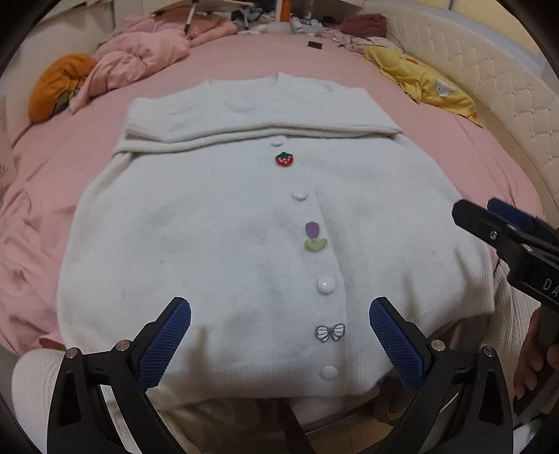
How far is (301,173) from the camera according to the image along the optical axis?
0.713 feet

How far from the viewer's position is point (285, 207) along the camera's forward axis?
19.3 centimetres

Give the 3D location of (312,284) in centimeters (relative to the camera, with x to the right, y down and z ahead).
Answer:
(2.6, 3.7, 16.6)

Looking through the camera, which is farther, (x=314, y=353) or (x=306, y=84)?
(x=306, y=84)

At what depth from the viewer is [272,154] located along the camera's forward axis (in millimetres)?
233

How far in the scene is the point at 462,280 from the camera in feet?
0.583

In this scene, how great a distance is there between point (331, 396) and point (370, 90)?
63.7 cm

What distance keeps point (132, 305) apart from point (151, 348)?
102mm

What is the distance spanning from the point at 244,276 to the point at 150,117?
0.289m

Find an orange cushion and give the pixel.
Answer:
(59,87)

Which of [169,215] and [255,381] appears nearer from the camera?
[255,381]

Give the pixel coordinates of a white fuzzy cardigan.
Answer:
(217, 224)

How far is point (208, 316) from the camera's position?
5.74 inches

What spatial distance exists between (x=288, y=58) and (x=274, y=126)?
20.51 inches

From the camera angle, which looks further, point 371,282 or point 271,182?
point 271,182

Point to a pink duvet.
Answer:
[140,59]

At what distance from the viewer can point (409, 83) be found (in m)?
0.497

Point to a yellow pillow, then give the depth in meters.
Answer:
[423, 84], 0.450 meters

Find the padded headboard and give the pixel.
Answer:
(489, 80)

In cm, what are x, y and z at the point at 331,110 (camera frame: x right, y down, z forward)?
(8.6, -21.0, 30.4)

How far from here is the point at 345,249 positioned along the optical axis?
182 mm

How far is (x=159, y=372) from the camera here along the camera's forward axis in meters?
0.065
